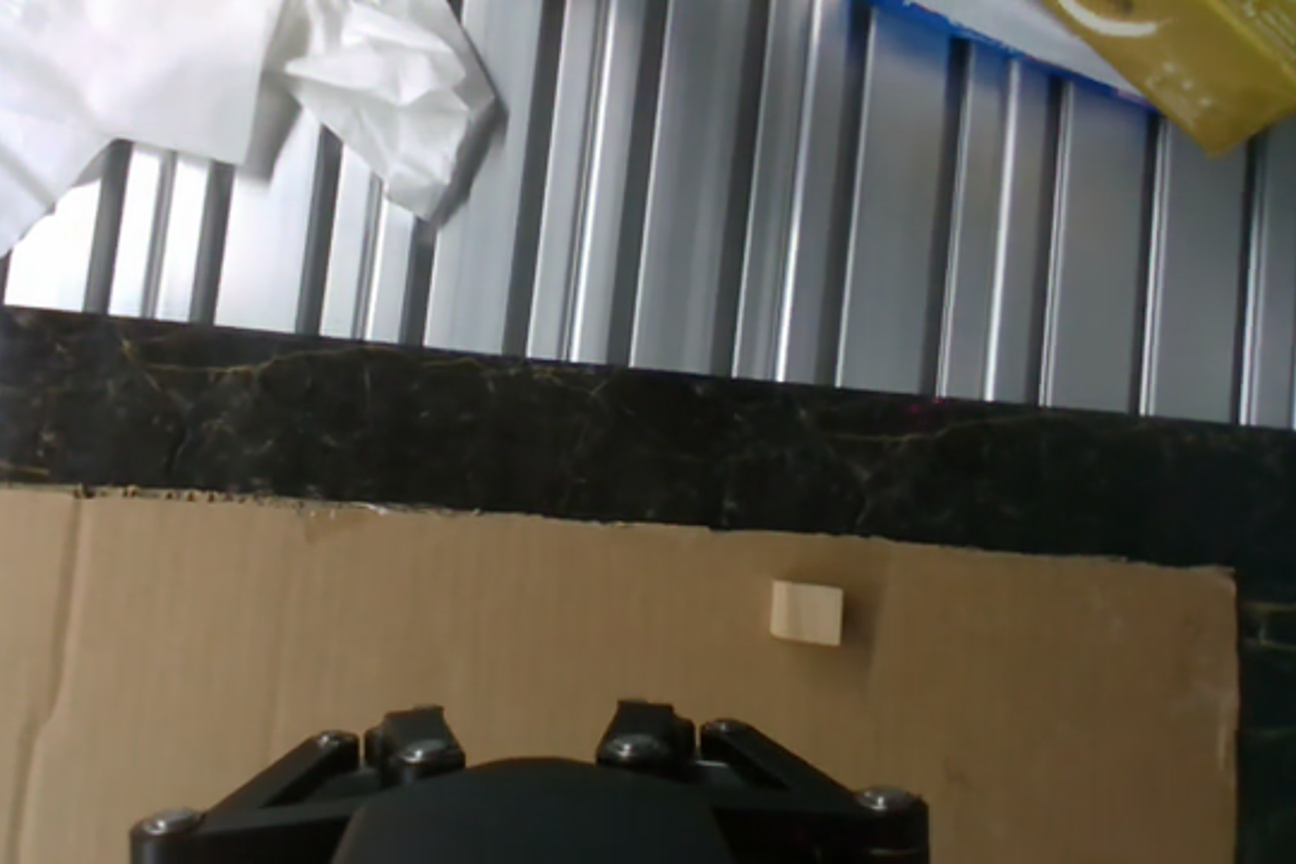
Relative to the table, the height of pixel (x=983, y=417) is 0.0 inches.
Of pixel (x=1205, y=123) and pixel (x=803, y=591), pixel (x=803, y=591) is lower.
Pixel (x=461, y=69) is 0.7 inches above the table.
